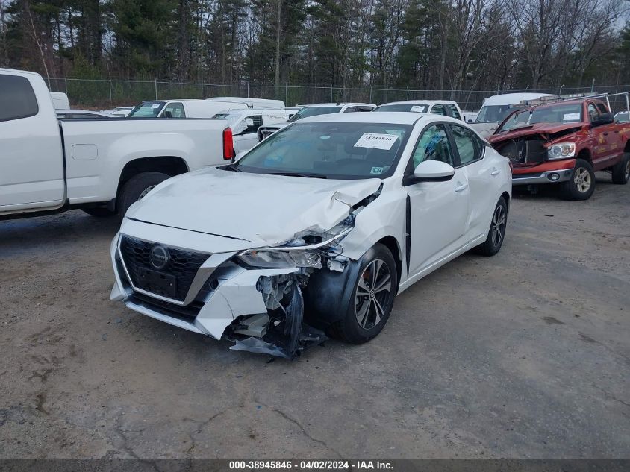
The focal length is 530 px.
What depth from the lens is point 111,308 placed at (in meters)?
4.52

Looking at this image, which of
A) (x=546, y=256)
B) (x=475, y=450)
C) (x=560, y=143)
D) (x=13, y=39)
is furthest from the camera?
(x=13, y=39)

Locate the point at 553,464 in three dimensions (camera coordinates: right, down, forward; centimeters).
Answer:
(121, 116, 270)

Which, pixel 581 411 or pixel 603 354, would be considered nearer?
pixel 581 411

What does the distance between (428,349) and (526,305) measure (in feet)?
4.70

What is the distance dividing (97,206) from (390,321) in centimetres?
415

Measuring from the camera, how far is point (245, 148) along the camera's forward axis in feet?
39.9

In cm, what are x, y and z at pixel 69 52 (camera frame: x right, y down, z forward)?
(-1783, -1331, 3855)

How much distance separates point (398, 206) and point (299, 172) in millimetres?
938

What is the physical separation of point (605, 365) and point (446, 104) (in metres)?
11.7

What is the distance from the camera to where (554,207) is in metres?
9.50

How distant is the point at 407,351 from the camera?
3.86 metres

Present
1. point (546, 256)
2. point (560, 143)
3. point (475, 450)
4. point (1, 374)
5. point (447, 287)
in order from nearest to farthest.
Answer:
1. point (475, 450)
2. point (1, 374)
3. point (447, 287)
4. point (546, 256)
5. point (560, 143)

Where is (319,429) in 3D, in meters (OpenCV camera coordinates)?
(0.03, 1.07, 2.95)

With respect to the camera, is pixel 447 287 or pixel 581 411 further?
pixel 447 287

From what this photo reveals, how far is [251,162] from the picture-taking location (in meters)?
4.96

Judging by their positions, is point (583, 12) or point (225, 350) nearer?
point (225, 350)

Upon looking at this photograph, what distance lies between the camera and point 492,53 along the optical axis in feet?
134

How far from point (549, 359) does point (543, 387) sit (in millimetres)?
450

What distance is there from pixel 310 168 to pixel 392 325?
149 cm

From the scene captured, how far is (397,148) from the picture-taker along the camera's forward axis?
14.7 feet

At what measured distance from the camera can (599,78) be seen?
46.1 meters

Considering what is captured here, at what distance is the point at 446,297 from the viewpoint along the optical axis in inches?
195
